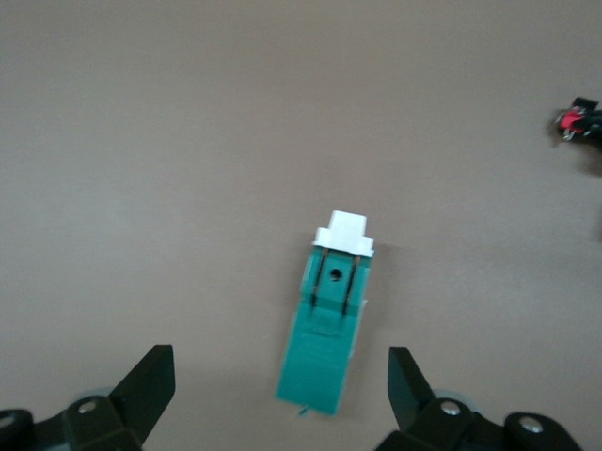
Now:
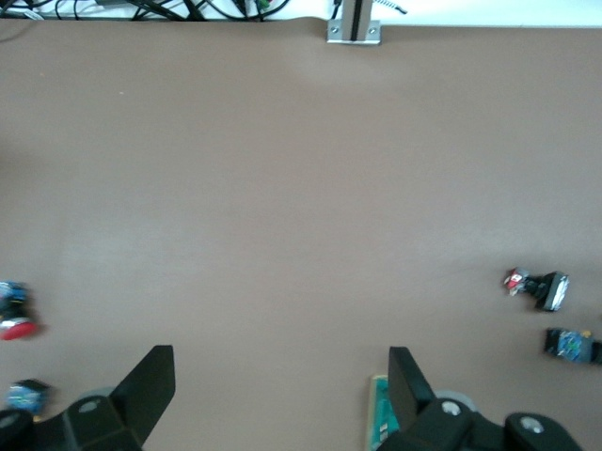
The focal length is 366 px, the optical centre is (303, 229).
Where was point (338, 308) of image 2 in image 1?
[283, 140]
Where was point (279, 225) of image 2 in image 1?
[222, 30]
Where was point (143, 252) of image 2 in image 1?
[38, 52]
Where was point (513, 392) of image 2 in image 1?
[554, 295]
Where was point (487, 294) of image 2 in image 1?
[524, 141]
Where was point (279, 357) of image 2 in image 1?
[185, 199]
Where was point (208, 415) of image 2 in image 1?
[67, 269]
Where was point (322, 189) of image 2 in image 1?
out of view
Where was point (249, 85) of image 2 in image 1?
out of view
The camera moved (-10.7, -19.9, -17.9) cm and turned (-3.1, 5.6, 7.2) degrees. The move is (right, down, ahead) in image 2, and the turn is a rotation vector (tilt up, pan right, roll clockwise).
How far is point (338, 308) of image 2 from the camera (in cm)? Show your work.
Match in image 1: (283, 140)
Lens distortion: small
Corrected for the turn = (283, 140) rotated by (3.1, -5.6, -7.2) degrees = (234, 123)
Shift in y = 123 − 308 = -185 px
Pixels from centre = 123 − 229 = -106 px
Depth = (focal length × move down − pixels from centre × move ahead) / shift = (366 × (-19.9) − (-106) × (-17.9)) / (-185) = (-7283.4 − 1897.4) / (-185) = -9180.8 / (-185) = 49.6 cm
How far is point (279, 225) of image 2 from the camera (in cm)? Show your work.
Match in image 1: (222, 30)
Lens distortion: small
Corrected for the turn = (222, 30) rotated by (3.1, -5.6, -7.2) degrees = (153, 12)
Shift in y = 12 − 225 = -213 px
Pixels from centre = 12 − 229 = -217 px
Depth = (focal length × move down − pixels from centre × move ahead) / shift = (366 × (-19.9) − (-217) × (-17.9)) / (-213) = (-7283.4 − 3884.3) / (-213) = -11167.7 / (-213) = 52.4 cm
